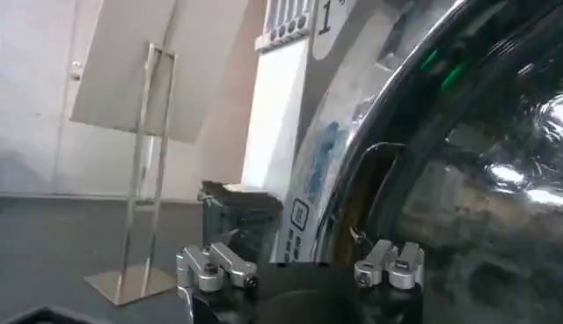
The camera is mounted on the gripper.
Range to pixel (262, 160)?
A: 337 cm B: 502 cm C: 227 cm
C
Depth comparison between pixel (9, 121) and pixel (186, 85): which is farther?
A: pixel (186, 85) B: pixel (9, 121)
B
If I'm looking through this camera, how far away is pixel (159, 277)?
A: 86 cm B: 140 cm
B
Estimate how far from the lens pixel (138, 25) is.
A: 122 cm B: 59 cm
A
